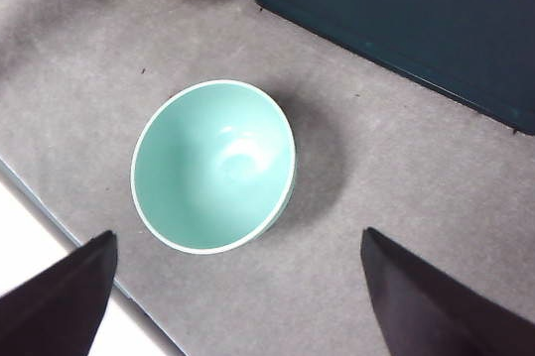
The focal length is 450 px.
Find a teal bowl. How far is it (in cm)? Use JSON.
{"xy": [214, 167], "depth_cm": 35.7}
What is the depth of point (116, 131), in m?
0.409
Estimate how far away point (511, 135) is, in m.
0.289
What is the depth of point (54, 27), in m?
0.482
